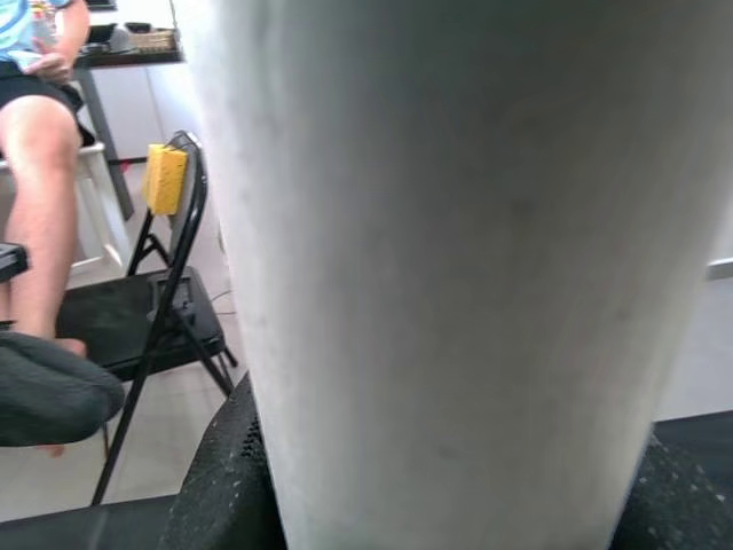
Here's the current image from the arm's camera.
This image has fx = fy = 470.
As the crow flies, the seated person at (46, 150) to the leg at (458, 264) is 1.077 meters.
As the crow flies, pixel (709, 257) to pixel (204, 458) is 0.082 meters.
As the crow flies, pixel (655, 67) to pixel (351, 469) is 0.062 meters.
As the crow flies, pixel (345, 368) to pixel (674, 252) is 0.043 meters.
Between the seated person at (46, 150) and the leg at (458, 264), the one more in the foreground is the leg.
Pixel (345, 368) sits 0.059 meters from the camera.
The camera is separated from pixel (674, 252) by 0.057 meters.
